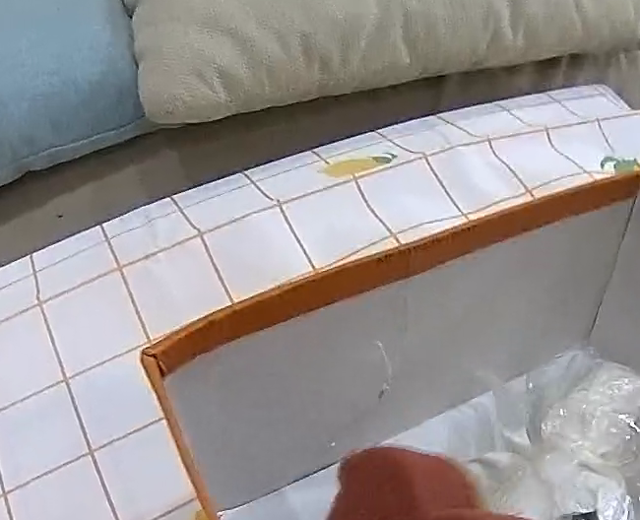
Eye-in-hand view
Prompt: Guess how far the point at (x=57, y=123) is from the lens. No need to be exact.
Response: The distance between the lens and the point at (x=57, y=123) is 0.47 metres.

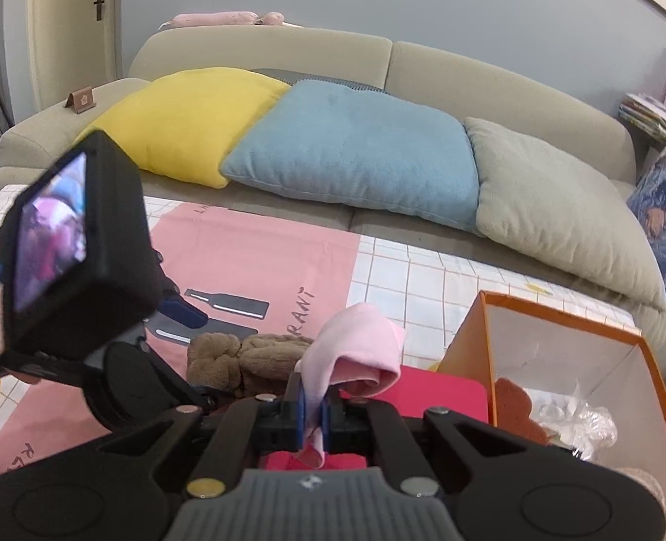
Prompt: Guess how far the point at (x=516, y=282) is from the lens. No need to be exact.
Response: The distance between the lens and the point at (x=516, y=282) is 0.50 metres.

